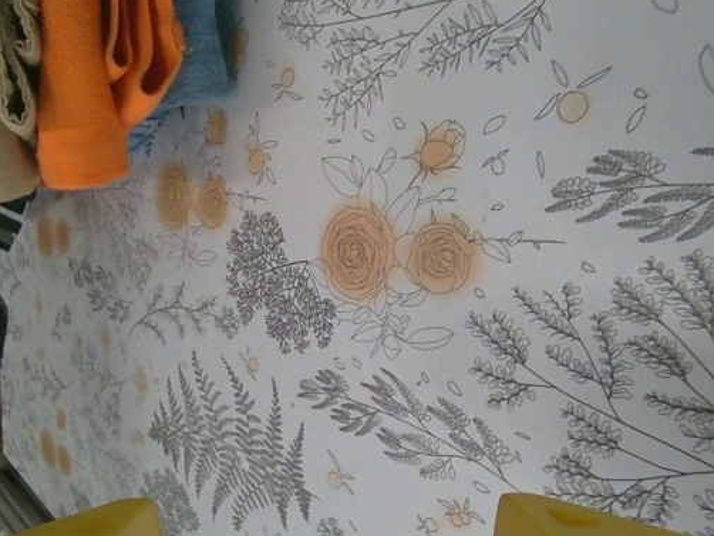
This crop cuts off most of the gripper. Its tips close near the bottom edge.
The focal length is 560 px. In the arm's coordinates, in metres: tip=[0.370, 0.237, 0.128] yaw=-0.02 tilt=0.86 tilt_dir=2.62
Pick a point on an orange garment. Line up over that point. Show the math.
Orange garment: pixel (81, 131)
Where the gripper would land: (584, 407)
Error right in the image ≈ -0.155 m
Error up in the image ≈ 0.100 m
Image right, in the arm's axes = (cos(yaw), sin(yaw)) = (cos(-0.02), sin(-0.02)) = (1.000, -0.020)
Image up, in the arm's axes = (-sin(yaw), cos(yaw)) = (0.020, 1.000)
Move = error right * image right + error up * image up = -0.155 * (1.000, -0.020) + 0.100 * (0.020, 1.000) = (-0.153, 0.103) m
Target = tip + move = (0.370, 0.237) + (-0.153, 0.103) = (0.217, 0.340) m
Length of the move = sqrt((-0.153)^2 + 0.103^2) = 0.184 m
Lined up before moving (within 0.02 m)? 0.184 >= 0.02, so no
